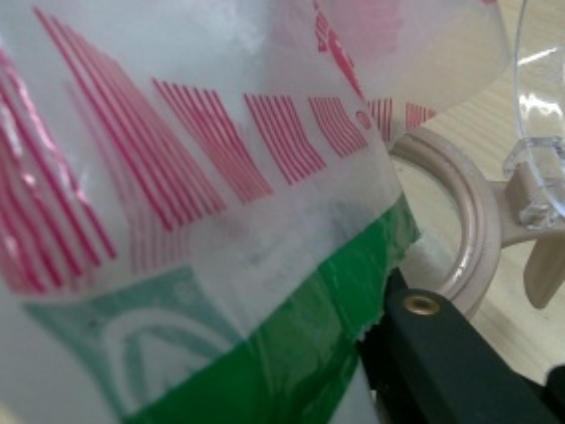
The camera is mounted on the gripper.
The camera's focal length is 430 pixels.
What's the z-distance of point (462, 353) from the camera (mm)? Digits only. 62
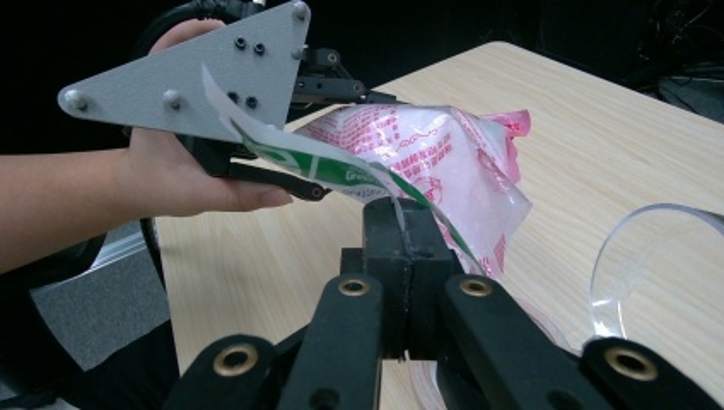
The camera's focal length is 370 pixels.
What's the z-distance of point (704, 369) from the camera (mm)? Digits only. 245
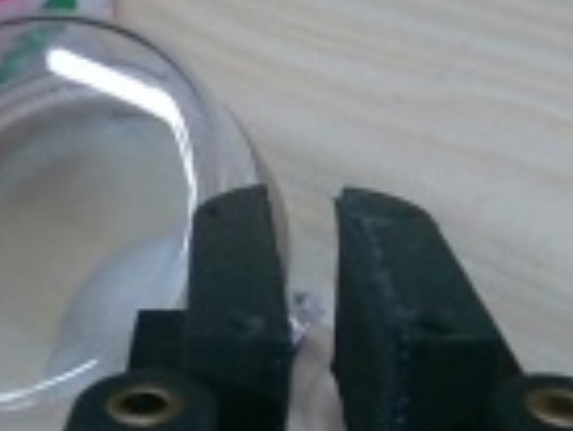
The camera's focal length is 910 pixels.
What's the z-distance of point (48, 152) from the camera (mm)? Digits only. 169
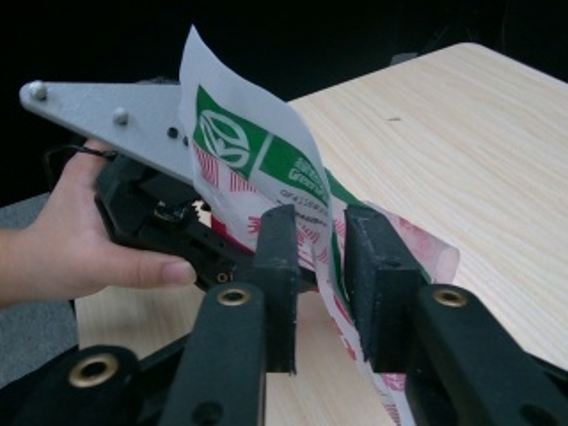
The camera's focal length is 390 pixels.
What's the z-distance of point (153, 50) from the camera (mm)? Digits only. 1097
